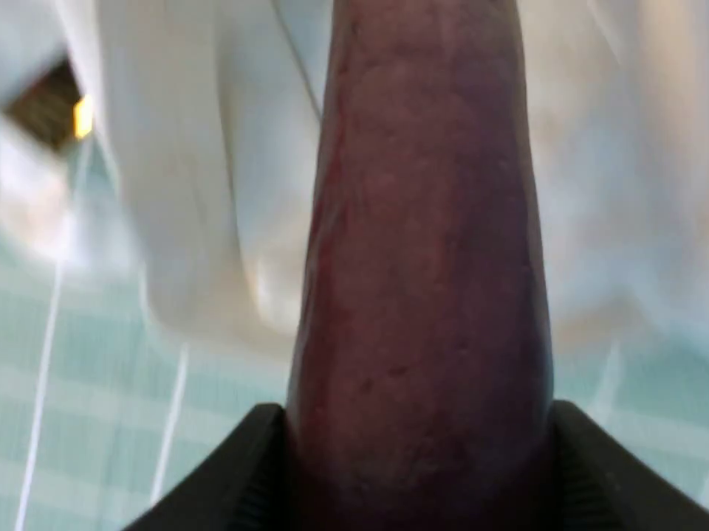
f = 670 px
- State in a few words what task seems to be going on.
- Picking up or moving an item
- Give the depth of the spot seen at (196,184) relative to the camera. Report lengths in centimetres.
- 21 centimetres
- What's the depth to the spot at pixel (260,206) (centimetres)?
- 23 centimetres
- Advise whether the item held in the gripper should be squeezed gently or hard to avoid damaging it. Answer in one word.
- Gently
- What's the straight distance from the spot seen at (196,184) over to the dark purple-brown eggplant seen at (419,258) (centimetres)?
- 14 centimetres
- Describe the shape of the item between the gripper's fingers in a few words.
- Long, rounded and tapering
